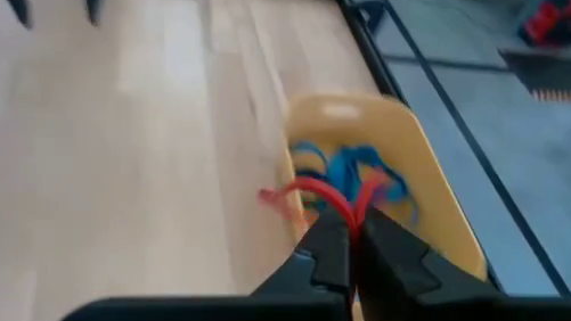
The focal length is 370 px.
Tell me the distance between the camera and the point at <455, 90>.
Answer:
approx. 215 cm
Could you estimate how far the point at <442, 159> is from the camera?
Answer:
approx. 177 cm
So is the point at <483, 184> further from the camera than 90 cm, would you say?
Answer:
yes
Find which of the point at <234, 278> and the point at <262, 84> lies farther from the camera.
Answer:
the point at <262, 84>
